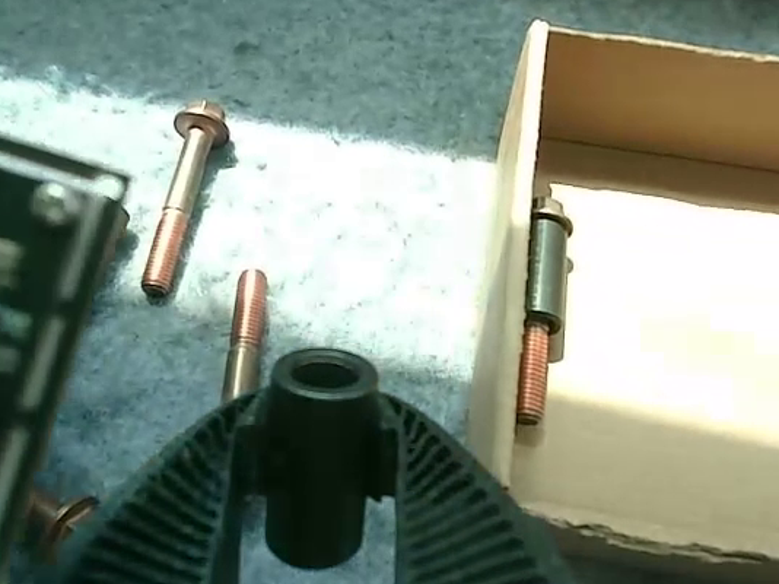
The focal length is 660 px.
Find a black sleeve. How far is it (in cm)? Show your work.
Pixel: (320, 475)
Opposite edges: (322, 349), (327, 566)
Span in the image = sqrt((327 - 322)^2 + (566 - 349)^2) = 217 px
Real span: about 3.9 cm
Depth = focal length * real span / span in the image = 660 * 3.9 / 217 = 11.9 cm
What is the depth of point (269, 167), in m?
0.24
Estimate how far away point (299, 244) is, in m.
0.23
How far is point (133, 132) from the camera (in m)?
0.25
